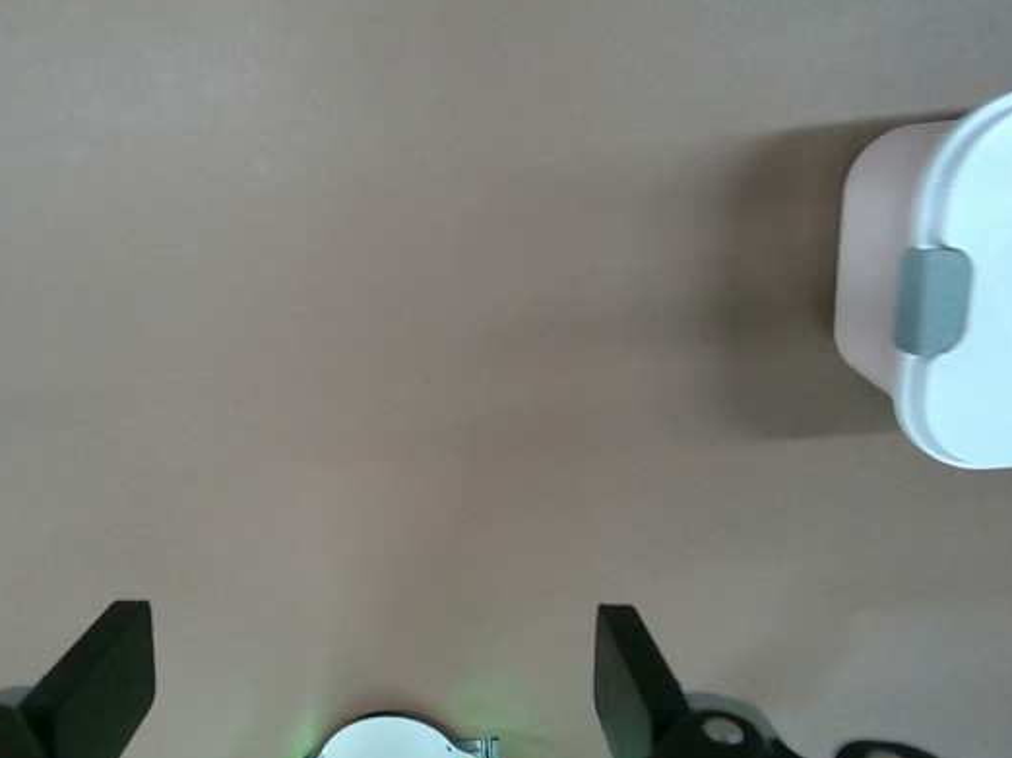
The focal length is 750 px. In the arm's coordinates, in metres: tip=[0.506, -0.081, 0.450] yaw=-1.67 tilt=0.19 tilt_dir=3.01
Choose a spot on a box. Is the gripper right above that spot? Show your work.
Box: pixel (960, 287)
Where the gripper would land: (411, 285)
Error right in the image ≈ 0.330 m
Error up in the image ≈ 0.022 m
Image right, in the arm's axes = (cos(yaw), sin(yaw)) = (cos(-1.67), sin(-1.67)) = (-0.099, -0.995)
Image up, in the arm's axes = (-sin(yaw), cos(yaw)) = (0.995, -0.099)
Move = error right · image right + error up · image up = 0.330 · (-0.099, -0.995) + 0.022 · (0.995, -0.099) = (-0.011, -0.331) m
New position = tip + move = (0.506, -0.081) + (-0.011, -0.331) = (0.495, -0.412) m
Distance to move = √((-0.011)² + (-0.331)²) = 0.331 m
Lined up (within 0.02 m)? 0.331 ≥ 0.02, so no
